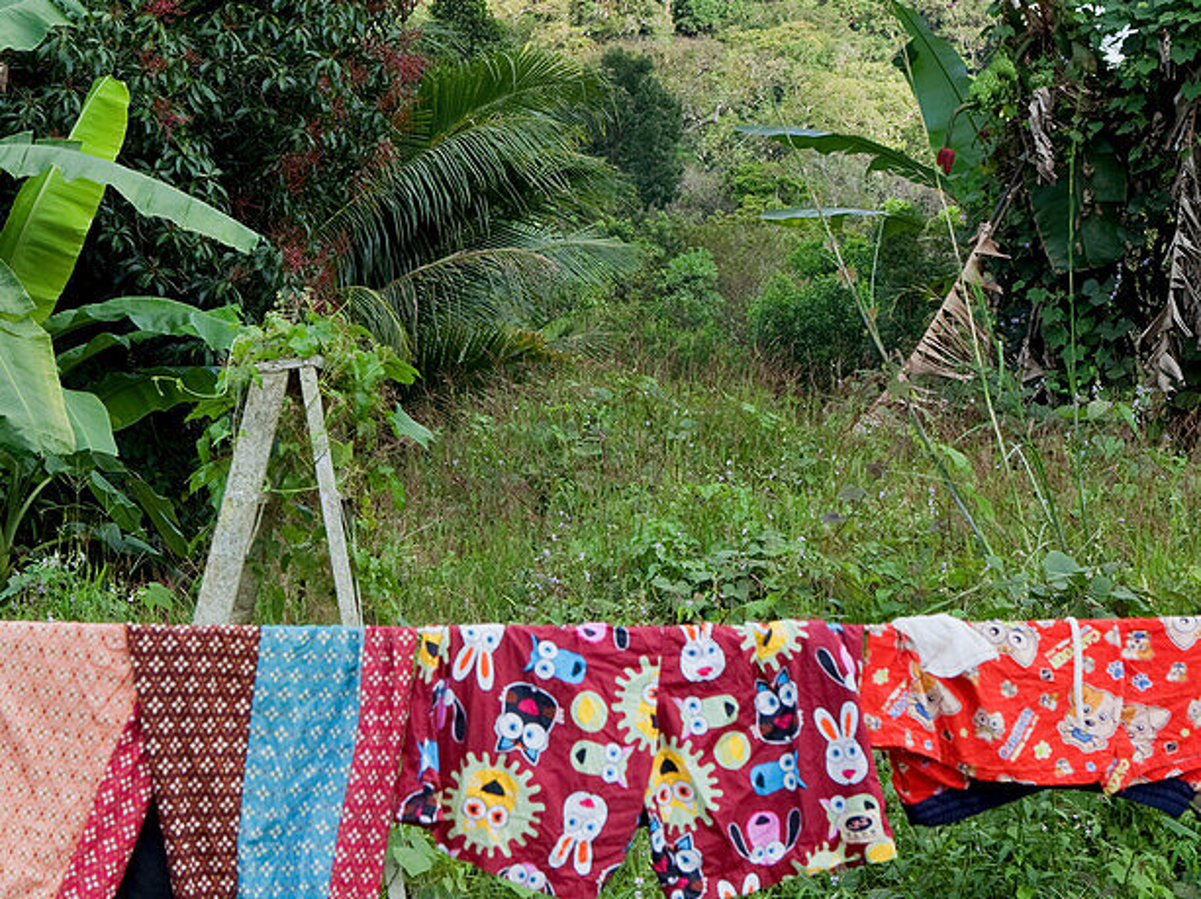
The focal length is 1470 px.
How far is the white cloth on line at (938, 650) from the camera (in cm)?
318.2
